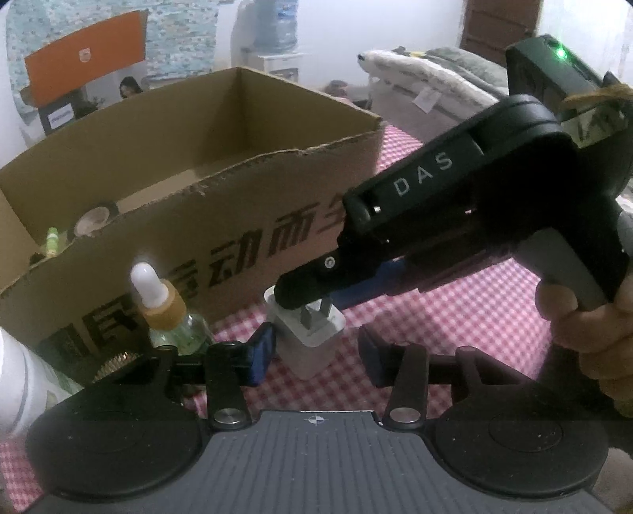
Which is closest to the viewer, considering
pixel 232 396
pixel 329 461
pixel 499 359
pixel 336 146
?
pixel 329 461

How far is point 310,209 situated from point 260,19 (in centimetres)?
176.4

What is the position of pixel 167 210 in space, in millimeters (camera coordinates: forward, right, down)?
(115, -64, -22)

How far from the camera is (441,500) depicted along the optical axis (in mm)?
35

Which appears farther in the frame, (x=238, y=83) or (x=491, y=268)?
(x=238, y=83)

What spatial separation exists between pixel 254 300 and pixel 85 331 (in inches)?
4.73

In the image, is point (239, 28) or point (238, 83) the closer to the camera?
point (238, 83)

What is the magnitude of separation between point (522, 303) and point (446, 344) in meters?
0.096

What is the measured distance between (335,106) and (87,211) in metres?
0.286

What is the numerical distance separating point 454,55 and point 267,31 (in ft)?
3.866

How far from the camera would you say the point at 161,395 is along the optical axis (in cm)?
6.2

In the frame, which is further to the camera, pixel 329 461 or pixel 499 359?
pixel 499 359

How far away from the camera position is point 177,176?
310 millimetres

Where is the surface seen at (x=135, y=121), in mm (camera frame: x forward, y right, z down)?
(240, -188, -145)

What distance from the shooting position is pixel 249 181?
13.5cm

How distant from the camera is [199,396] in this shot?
16.0 cm

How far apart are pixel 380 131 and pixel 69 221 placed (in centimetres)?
33.1

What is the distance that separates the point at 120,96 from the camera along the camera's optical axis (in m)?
0.774

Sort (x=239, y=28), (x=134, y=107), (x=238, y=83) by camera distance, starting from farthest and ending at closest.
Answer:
(x=239, y=28)
(x=238, y=83)
(x=134, y=107)

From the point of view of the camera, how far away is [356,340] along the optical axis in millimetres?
194

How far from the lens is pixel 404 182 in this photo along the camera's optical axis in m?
0.085

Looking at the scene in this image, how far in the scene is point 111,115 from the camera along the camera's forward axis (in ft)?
0.714

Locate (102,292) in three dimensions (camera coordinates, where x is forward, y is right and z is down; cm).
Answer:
(11.5, -10.3, 1.5)
